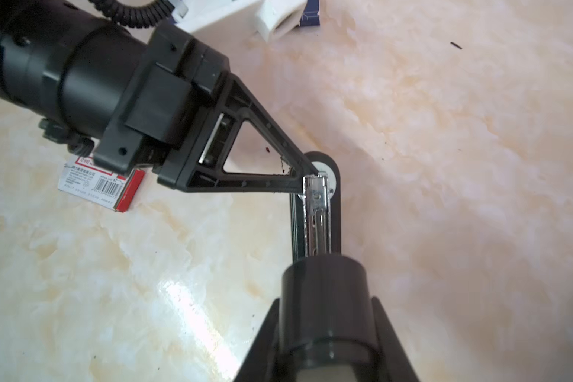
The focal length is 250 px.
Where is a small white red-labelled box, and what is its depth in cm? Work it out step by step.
Location: (93, 184)
Edges: (61, 173), (135, 192)
Span in pixels = sqrt((135 - 61)^2 + (192 - 173)^2) = 76 px
Real span: about 7.5 cm
Depth = focal length * real span / span in pixels = 250 * 7.5 / 76 = 24.7 cm
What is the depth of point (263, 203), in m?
0.227
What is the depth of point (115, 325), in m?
0.206
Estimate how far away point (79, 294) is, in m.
0.215
